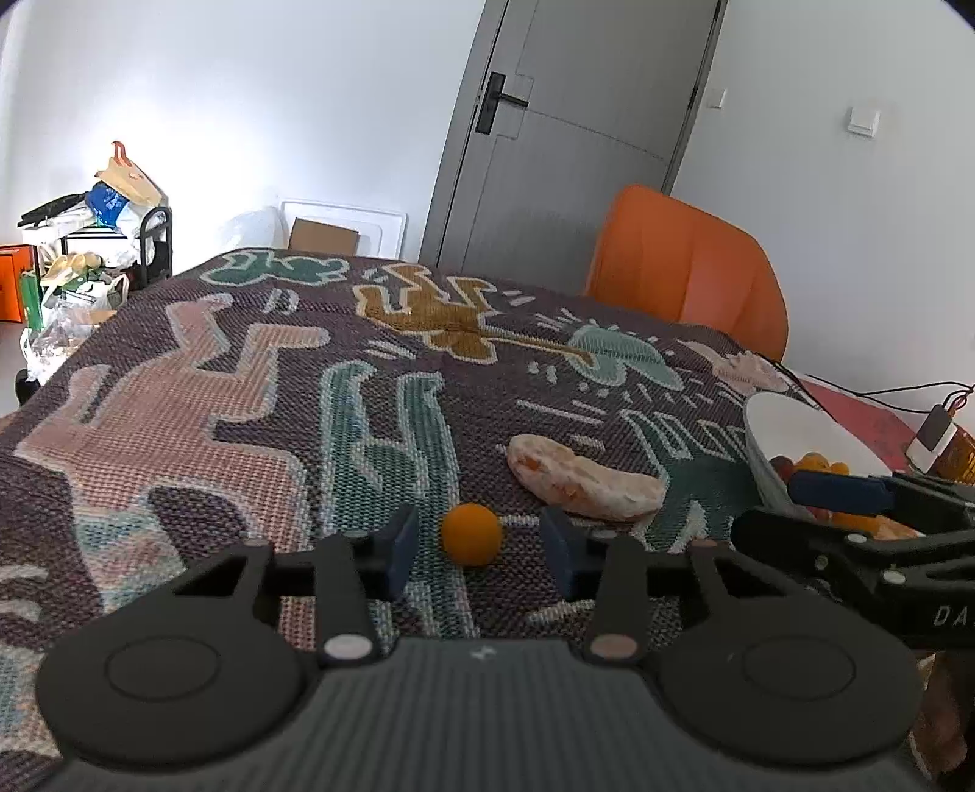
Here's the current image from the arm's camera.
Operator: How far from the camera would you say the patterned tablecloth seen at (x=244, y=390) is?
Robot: 219 millimetres
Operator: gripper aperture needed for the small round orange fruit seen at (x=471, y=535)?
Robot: 24 millimetres
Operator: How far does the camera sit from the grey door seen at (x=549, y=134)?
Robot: 1388 millimetres
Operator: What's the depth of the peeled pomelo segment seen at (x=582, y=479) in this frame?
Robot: 202 millimetres
